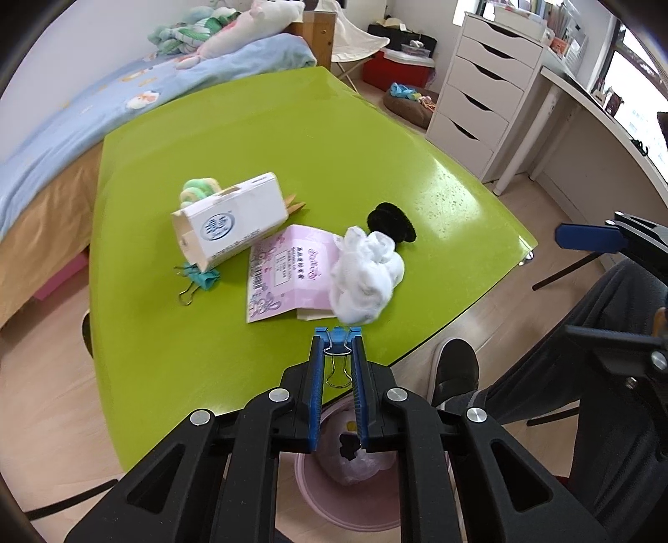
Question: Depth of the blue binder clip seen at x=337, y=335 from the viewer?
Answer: ~13.0 centimetres.

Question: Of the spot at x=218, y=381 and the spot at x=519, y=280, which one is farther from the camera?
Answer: The spot at x=519, y=280.

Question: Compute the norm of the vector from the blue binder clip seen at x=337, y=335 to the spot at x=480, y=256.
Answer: ~16.1 centimetres.

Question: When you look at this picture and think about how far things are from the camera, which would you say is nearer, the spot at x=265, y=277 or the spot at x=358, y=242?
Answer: The spot at x=358, y=242.

